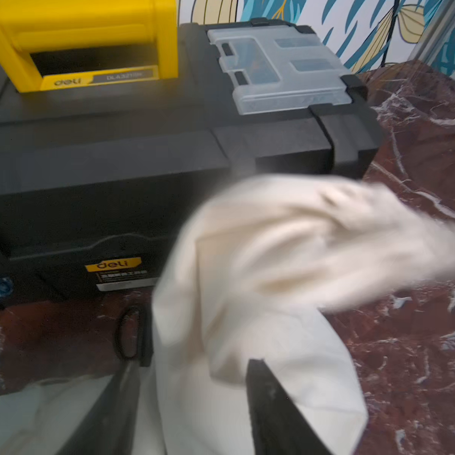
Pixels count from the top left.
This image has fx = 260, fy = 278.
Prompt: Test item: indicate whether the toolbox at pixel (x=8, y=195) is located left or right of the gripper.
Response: Going by the photo, left.

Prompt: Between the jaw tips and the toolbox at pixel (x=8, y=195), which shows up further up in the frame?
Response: The toolbox at pixel (x=8, y=195) is further up in the frame.

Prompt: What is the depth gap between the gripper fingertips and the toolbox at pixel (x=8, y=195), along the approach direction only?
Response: Estimated 8.5 centimeters.

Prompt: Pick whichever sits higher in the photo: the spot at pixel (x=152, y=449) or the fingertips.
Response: In the photo, the fingertips appear higher than the spot at pixel (x=152, y=449).

